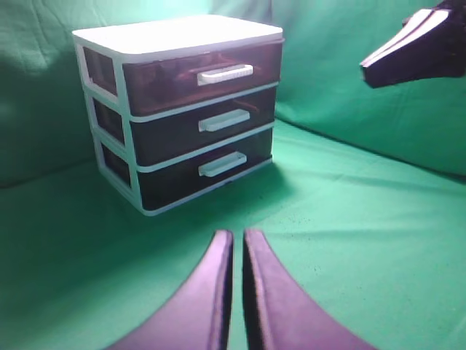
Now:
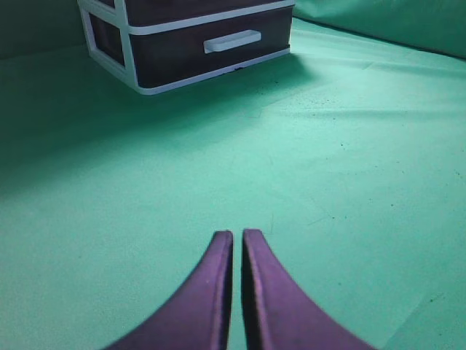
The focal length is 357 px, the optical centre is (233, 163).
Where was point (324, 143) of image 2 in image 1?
[300, 268]
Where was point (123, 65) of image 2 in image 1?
[130, 188]
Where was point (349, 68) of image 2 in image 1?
[322, 180]
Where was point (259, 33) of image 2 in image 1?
[245, 156]
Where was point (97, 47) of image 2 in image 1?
[106, 165]
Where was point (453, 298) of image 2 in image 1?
out of view
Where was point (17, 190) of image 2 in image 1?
[45, 330]
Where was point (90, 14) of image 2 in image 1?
[102, 144]
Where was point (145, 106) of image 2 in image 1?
[149, 229]
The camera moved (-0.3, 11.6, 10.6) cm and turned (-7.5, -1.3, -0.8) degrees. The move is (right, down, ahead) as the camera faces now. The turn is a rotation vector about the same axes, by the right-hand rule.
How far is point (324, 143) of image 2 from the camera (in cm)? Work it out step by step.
In image 1: (300, 268)
Lens distortion: small
With the camera's turn undone = (300, 268) rotated by (7.5, 1.3, 0.8) degrees = (305, 220)
Parallax in y = 220 - 143 = 77 px
Pixels from centre = 220 - 163 = 57 px
Depth = (focal length · move down - pixels from centre · move ahead) / parallax = (357 · 11.6 - 57 · 10.6) / 77 = (4141.2 - 604.2) / 77 = 3537 / 77 = 45.9 cm
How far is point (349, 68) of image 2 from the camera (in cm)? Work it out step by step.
In image 1: (322, 180)
Lens distortion: small
With the camera's turn undone = (322, 180) rotated by (7.5, 1.3, 0.8) degrees = (331, 134)
Parallax in y = 134 - 68 = 66 px
Pixels from centre = 134 - 163 = -29 px
Depth = (focal length · move down - pixels from centre · move ahead) / parallax = (357 · 11.6 - (-29) · 10.6) / 66 = (4141.2 - (-307.4)) / 66 = 4448.6 / 66 = 67.4 cm
